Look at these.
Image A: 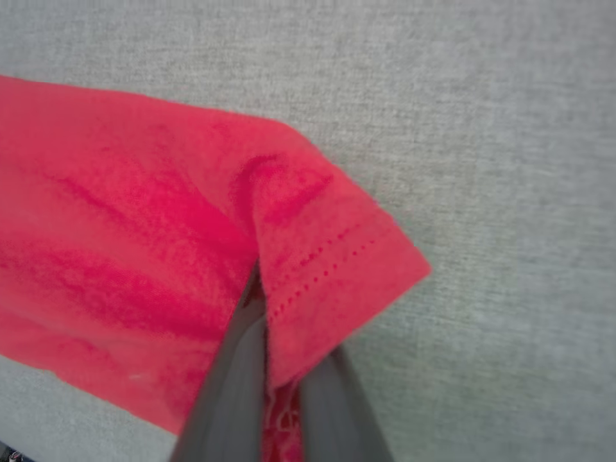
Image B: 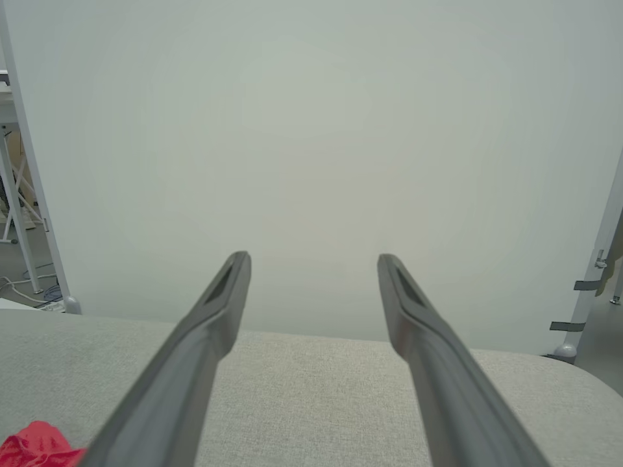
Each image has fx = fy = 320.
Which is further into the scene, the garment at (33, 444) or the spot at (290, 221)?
the spot at (290, 221)
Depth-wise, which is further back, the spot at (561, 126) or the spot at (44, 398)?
the spot at (561, 126)
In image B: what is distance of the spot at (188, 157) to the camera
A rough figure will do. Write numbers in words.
sixty-five centimetres
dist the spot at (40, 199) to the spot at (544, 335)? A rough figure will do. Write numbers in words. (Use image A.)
twenty centimetres
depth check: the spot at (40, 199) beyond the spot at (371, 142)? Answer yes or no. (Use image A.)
yes
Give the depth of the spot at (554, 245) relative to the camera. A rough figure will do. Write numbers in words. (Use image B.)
sixty centimetres
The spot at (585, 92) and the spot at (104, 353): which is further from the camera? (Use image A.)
the spot at (104, 353)
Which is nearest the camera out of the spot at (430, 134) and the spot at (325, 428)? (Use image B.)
the spot at (325, 428)
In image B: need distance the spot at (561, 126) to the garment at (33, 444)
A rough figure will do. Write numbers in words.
eighty centimetres
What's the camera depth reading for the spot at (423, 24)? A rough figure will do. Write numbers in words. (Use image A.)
ten centimetres
